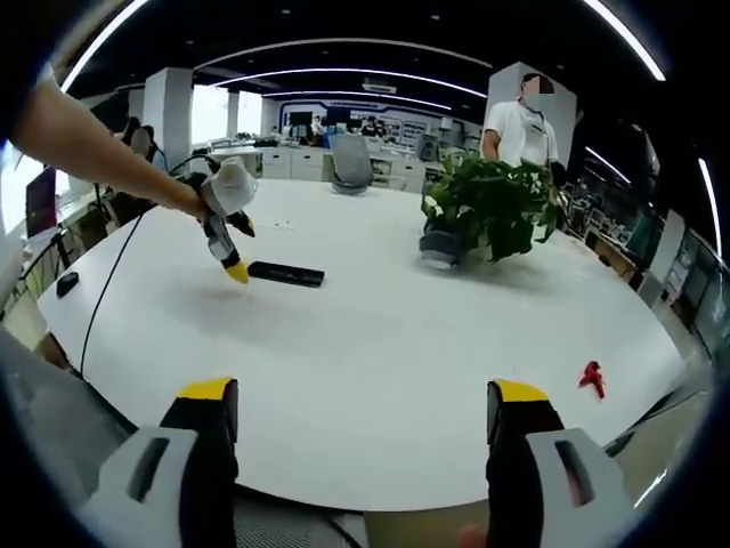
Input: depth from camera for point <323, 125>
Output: 434.2 centimetres
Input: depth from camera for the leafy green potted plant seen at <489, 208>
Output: 47.6 centimetres
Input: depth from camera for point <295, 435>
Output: 20.7 centimetres
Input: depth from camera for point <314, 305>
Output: 38.5 centimetres
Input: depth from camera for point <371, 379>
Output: 28.2 centimetres
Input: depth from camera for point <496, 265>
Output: 58.7 centimetres
